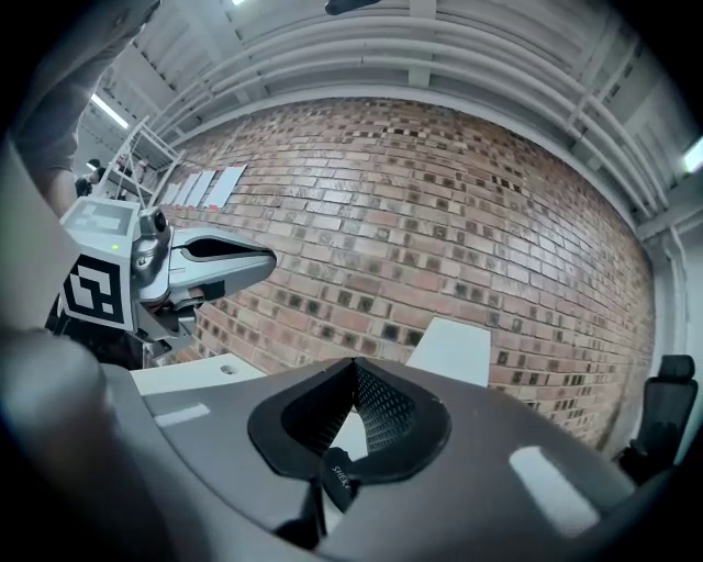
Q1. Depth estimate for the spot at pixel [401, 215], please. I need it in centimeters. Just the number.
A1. 54.5

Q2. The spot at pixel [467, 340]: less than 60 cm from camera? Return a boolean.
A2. True

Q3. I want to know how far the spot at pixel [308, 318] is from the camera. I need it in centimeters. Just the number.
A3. 51.6

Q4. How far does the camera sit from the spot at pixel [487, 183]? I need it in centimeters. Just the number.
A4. 52.6

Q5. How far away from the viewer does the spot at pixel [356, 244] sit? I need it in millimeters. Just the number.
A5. 545

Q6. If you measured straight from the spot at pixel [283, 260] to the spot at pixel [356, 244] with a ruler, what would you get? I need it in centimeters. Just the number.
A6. 26.6

